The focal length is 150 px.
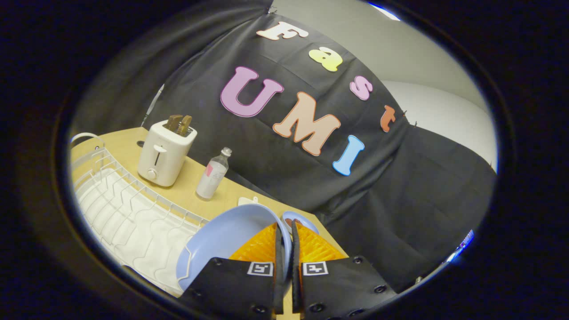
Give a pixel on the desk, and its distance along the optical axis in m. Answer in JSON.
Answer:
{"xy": [222, 195], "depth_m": 0.481}

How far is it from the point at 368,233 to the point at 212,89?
143.5 centimetres

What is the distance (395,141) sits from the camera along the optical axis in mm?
980

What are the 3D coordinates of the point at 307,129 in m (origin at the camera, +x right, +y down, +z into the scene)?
(0.112, -0.232, 0.774)

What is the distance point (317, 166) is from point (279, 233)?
2.514ft

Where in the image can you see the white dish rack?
[129, 213]

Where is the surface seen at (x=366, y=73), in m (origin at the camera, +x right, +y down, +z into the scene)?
(0.611, -0.827, 0.775)

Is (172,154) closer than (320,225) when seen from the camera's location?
Yes

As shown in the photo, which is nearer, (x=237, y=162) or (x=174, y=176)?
(x=174, y=176)

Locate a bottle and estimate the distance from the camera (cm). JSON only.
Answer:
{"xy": [212, 174], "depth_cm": 35.9}

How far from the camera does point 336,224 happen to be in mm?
1034

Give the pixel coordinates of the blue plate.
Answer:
(226, 242)

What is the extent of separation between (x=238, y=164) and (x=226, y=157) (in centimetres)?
37.2

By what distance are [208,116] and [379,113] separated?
3.775 ft

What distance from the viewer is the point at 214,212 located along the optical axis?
37.6 cm

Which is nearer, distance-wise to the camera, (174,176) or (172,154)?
(172,154)

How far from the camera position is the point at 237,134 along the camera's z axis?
689 millimetres

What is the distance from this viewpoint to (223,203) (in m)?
0.442

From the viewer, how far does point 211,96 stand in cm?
59.4

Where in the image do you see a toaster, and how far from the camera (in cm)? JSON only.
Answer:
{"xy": [164, 153], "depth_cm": 25.4}

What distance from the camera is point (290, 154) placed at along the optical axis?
78.6 cm

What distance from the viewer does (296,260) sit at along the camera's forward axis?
71mm
